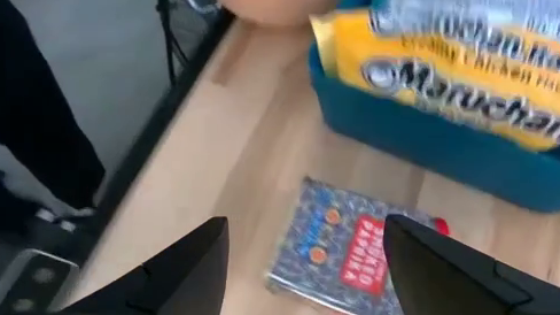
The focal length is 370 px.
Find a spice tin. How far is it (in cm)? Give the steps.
Location: (344, 256)
Edges: (336, 309), (373, 199)
Apparent size = √((373 − 336)² + (309 − 199)²) = 116 px
Real size ≈ 6.1 cm
Distance from the camera = focal length × real size ÷ apparent size = 370 × 6.1 ÷ 116 = 19.5 cm
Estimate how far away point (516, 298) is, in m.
0.06
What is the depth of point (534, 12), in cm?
21.2
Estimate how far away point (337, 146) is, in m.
0.27
